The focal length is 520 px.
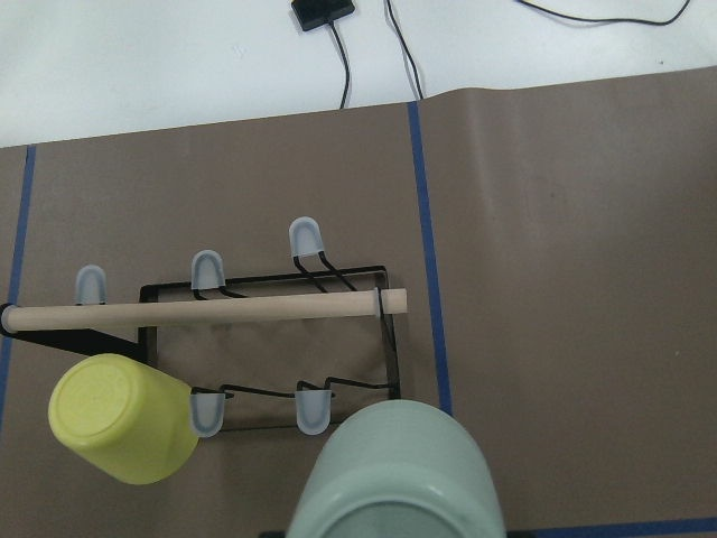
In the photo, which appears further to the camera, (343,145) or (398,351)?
(343,145)

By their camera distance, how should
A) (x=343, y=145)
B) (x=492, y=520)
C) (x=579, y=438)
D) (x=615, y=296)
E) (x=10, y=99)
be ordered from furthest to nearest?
(x=10, y=99) > (x=343, y=145) > (x=615, y=296) > (x=579, y=438) > (x=492, y=520)

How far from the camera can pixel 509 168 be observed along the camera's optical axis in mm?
496

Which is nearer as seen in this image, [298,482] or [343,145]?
[298,482]

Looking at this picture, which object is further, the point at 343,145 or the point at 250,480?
the point at 343,145

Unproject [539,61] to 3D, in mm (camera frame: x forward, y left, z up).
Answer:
(637, -222, 258)

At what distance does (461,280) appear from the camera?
471 mm

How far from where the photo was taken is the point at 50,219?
520 mm

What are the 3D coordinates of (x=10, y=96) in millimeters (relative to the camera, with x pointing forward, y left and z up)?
(683, 460, 230)

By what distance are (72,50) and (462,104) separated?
1.765 ft

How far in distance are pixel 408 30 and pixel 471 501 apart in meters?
0.648

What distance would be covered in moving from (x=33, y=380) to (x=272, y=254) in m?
0.247

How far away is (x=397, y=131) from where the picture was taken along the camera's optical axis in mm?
517

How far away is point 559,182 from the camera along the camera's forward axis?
0.488 m

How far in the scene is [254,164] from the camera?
519mm

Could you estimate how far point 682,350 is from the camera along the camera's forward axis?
440mm

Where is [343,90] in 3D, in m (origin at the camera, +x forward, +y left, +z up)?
(0.651, 0.019, 0.226)

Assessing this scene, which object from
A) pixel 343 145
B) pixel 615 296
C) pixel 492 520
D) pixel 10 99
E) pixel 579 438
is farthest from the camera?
pixel 10 99

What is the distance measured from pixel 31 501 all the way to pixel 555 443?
17.64 inches

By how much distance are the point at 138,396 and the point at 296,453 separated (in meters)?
0.179

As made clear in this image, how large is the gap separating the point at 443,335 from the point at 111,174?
0.368 m

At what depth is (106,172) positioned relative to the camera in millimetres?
530

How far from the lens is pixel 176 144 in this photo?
53.3 cm
